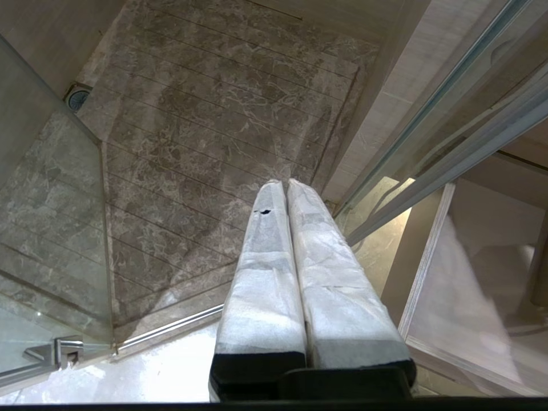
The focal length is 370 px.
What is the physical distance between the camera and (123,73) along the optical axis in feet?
3.508

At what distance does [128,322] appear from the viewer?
0.861 metres

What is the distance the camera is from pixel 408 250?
2.211ft

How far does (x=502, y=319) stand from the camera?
0.720m

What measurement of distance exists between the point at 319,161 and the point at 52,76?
750mm

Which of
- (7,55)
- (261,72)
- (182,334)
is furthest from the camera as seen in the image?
(261,72)

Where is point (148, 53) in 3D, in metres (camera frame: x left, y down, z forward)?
(0.375, -0.450, 1.099)

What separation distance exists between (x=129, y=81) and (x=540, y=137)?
0.977 meters

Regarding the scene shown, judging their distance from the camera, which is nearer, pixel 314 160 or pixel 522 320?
pixel 522 320

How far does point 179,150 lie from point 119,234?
27.1 cm

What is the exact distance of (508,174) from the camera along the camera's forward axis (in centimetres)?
70.1

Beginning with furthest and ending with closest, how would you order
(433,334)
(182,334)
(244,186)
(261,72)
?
(261,72), (244,186), (182,334), (433,334)

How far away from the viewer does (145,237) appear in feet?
3.045

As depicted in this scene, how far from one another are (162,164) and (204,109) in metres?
0.201

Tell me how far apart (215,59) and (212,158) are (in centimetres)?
32.3

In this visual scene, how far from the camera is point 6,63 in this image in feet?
1.938

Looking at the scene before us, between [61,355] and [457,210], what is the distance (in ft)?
2.513

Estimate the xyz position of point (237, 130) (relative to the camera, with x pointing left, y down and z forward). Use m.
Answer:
(0.105, -0.208, 1.047)

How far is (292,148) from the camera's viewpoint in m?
1.046

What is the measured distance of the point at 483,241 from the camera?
759mm

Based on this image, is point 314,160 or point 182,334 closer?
point 182,334

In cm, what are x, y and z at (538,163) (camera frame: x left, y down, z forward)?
(-42.2, -6.7, 62.8)
